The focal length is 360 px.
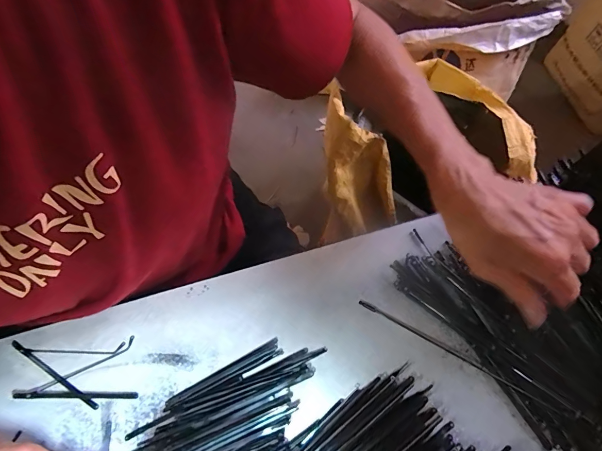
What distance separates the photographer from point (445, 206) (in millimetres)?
258

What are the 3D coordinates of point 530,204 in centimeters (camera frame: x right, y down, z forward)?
(16.2, -1.5, 23.9)

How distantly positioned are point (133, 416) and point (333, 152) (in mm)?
364

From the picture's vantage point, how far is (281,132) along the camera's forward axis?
1358 mm

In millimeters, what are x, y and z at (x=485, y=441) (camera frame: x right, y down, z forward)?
(149, 174, 275)

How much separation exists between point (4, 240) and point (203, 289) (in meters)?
0.160

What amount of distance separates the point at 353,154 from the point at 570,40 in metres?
1.157

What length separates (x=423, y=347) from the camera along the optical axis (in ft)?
0.997

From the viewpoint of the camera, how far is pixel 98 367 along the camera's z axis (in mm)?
322

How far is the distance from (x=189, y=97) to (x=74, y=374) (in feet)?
0.861

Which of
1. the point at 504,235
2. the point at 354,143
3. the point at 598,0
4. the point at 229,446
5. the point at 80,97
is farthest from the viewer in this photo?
the point at 598,0

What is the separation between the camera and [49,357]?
33.0 centimetres

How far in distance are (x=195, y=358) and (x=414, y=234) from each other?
0.232 metres

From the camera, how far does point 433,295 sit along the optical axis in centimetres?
31.7

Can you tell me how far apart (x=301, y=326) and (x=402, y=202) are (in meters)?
0.318

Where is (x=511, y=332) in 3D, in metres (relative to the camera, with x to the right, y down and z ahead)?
(0.181, 0.092, 0.292)

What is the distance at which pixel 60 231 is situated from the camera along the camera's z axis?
0.229m

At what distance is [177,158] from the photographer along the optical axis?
0.782 feet

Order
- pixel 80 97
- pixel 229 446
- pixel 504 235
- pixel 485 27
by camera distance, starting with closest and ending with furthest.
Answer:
pixel 80 97
pixel 504 235
pixel 229 446
pixel 485 27

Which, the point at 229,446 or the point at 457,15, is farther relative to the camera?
the point at 457,15

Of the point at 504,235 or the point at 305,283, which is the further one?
the point at 305,283

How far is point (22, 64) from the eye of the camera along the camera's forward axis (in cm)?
16.4

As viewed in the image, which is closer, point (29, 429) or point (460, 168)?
point (460, 168)
